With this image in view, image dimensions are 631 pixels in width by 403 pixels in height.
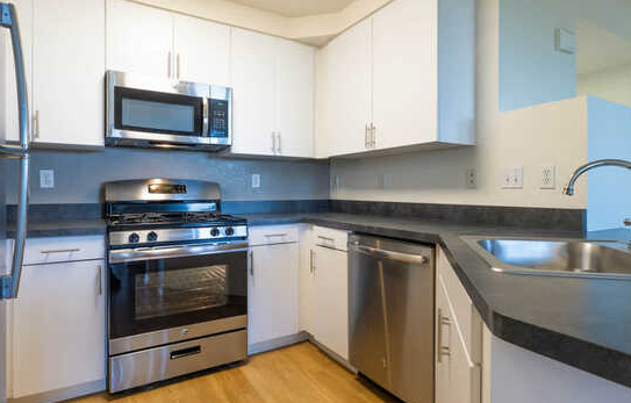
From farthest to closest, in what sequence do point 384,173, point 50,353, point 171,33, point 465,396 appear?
point 384,173, point 171,33, point 50,353, point 465,396

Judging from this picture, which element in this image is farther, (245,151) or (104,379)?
(245,151)

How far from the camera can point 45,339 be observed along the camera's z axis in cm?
182

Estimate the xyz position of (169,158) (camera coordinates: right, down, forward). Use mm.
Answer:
(-1058, -311, 2658)

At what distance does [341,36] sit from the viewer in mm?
2652

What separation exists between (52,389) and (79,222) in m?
0.88

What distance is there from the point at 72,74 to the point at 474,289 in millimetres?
2337

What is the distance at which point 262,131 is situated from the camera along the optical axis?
270 cm

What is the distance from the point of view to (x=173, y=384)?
6.81ft

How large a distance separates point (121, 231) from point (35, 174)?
0.84 meters

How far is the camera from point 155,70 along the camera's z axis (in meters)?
2.30

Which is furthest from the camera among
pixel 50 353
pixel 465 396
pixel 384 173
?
pixel 384 173

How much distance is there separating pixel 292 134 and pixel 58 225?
161cm

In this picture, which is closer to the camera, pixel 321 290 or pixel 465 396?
pixel 465 396

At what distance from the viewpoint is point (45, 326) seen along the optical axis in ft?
5.98

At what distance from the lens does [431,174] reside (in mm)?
2414

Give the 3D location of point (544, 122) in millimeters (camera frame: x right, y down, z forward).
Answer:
(1141, -394, 1830)

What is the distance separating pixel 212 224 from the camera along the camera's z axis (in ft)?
7.17

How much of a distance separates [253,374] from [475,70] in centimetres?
222

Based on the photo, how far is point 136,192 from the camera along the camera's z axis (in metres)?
2.45

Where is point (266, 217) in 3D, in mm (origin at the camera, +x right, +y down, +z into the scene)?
(-335, 111, 2526)

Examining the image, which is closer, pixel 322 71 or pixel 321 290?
pixel 321 290

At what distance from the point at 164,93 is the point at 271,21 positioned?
3.22ft
